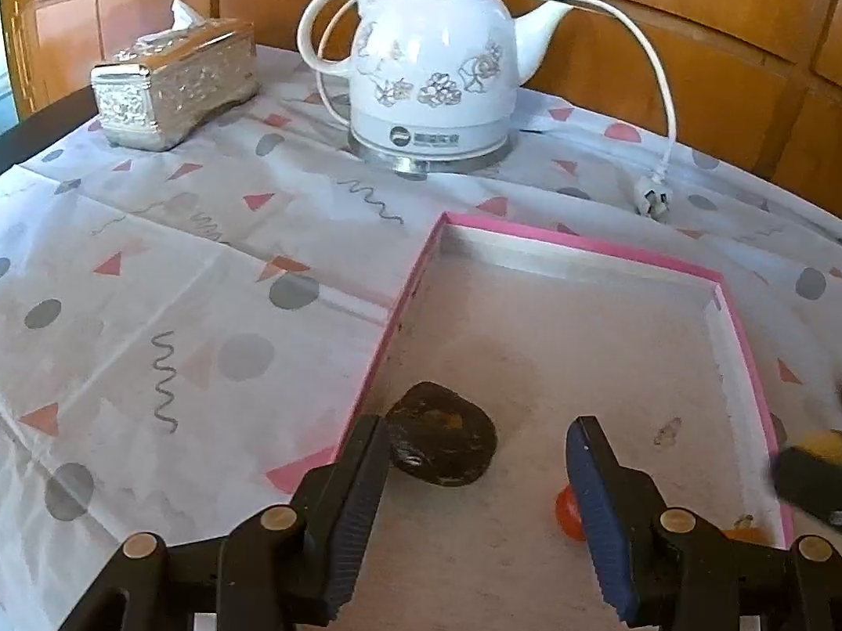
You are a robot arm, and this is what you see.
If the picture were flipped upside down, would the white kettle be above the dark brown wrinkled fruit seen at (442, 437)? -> no
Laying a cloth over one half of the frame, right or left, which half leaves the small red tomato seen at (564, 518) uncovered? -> left
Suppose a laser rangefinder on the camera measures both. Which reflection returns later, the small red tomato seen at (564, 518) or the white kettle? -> the white kettle
